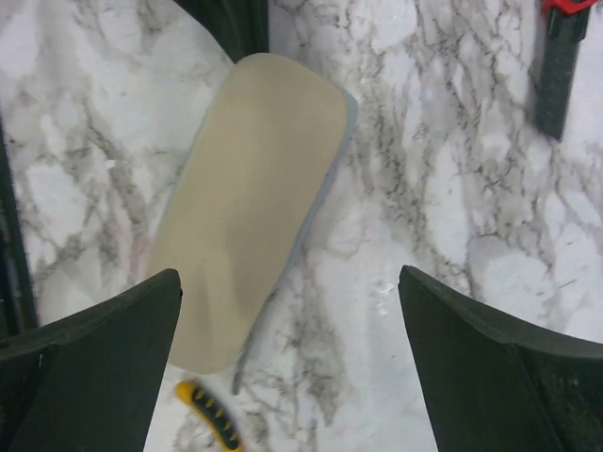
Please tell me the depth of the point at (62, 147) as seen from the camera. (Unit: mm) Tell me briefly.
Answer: Looks like 247 millimeters.
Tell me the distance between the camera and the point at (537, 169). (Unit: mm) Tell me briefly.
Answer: Approximately 224 millimeters.
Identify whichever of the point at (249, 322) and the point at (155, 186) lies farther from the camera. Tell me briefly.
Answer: The point at (155, 186).
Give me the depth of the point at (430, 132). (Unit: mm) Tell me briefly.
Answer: Somewhere near 226 millimeters.
